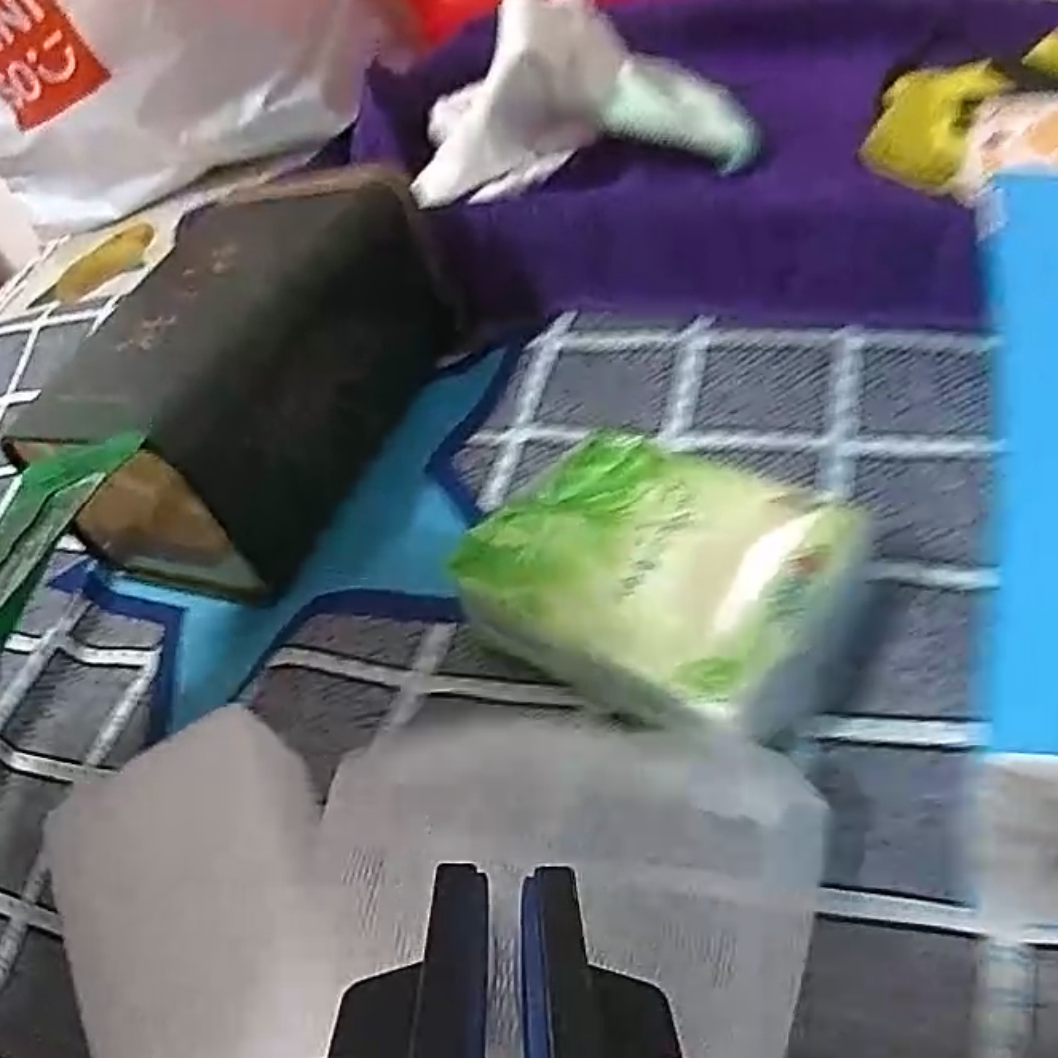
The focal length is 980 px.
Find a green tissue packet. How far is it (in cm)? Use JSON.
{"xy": [690, 591], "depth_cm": 18.1}
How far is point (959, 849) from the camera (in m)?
0.157
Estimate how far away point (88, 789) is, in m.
0.215
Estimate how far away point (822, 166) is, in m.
0.295
